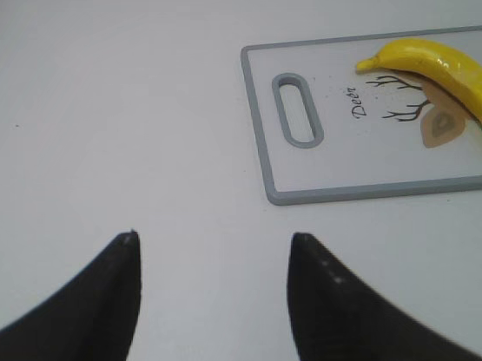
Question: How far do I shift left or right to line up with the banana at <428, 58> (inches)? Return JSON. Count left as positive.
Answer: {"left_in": -9.1}

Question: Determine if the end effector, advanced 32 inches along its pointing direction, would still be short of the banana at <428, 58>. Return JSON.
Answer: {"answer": false}

